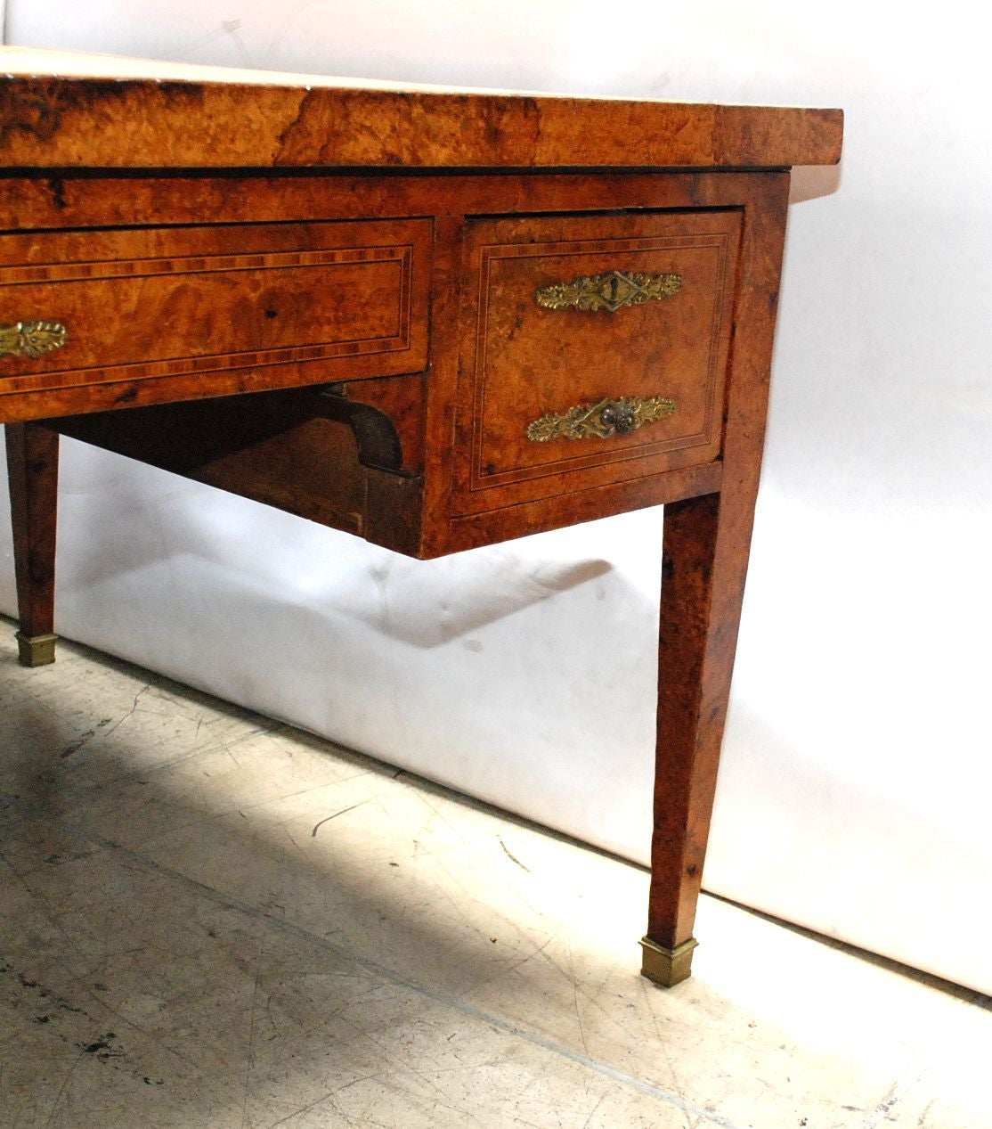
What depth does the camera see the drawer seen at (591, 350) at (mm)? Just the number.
1820
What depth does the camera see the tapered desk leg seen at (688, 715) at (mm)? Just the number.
2069
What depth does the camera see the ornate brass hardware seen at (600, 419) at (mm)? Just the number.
1848
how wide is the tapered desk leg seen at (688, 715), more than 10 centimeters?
nope
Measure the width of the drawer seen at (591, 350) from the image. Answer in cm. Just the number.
27.0
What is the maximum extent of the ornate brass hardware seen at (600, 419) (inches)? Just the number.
4.9
